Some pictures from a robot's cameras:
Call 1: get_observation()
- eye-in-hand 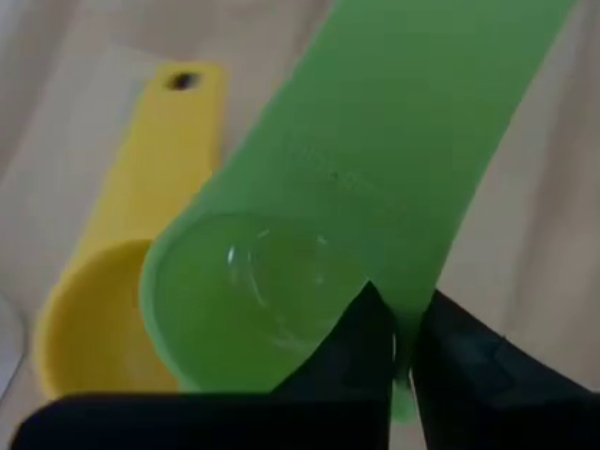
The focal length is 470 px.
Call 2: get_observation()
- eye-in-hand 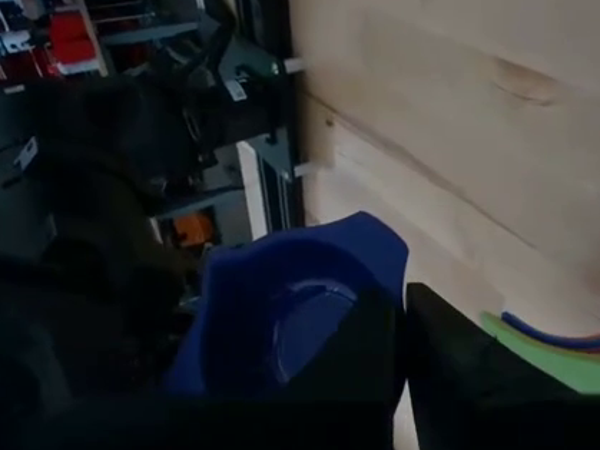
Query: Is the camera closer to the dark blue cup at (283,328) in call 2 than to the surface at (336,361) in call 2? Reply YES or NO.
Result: NO
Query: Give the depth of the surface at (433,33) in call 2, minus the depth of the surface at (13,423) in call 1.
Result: 41 mm
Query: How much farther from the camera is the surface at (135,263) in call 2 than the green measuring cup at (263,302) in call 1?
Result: 45 mm
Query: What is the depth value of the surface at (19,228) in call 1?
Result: 224 mm
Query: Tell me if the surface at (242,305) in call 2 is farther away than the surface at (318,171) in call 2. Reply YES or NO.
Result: NO
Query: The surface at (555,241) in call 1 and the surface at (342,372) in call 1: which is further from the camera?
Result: The surface at (555,241) in call 1
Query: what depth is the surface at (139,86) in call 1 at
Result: 232 mm
